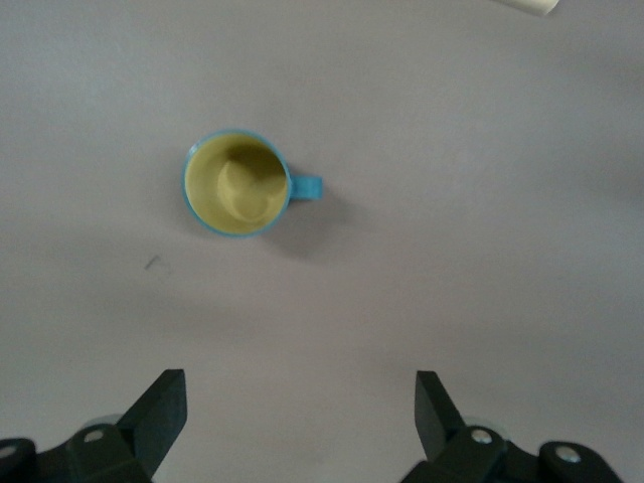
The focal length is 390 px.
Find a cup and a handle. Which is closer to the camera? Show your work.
Cup: pixel (239, 185), depth ≈ 39.1 cm
Handle: pixel (307, 186), depth ≈ 31.3 cm
Depths: 31.3 < 39.1
Closer: handle
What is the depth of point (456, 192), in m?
0.40
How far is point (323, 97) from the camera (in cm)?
38.6
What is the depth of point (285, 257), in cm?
40.4
